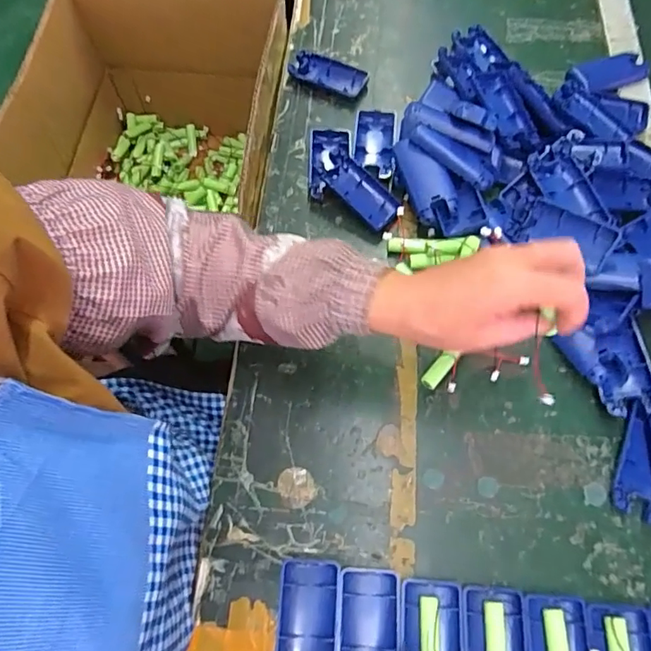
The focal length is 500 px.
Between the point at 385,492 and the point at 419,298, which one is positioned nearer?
the point at 419,298

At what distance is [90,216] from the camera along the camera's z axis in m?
0.316

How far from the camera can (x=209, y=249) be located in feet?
1.204

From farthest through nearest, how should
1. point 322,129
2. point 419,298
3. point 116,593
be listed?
point 322,129 → point 419,298 → point 116,593

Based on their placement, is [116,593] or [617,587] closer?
[116,593]

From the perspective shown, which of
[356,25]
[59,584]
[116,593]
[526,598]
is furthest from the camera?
[356,25]

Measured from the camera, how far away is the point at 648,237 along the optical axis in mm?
474

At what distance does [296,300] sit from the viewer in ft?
1.148

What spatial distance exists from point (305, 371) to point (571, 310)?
0.240 metres

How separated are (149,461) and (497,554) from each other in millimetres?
281

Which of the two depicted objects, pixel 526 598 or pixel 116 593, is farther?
pixel 526 598

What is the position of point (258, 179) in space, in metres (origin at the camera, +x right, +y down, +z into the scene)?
(-0.073, -0.163, 0.562)

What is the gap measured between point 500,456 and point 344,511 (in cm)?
14.2

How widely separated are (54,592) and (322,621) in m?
0.227

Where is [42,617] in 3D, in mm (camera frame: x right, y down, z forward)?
(-116, 121, 213)

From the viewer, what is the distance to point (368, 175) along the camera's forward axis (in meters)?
0.531

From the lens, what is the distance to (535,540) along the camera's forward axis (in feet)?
1.319

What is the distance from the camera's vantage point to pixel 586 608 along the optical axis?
0.369 m

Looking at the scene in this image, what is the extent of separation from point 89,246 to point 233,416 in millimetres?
202

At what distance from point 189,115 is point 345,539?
2.224ft

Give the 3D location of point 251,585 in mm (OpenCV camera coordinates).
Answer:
(-57, 203, 399)

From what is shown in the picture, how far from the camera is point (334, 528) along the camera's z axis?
0.413 meters

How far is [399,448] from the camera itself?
0.435m
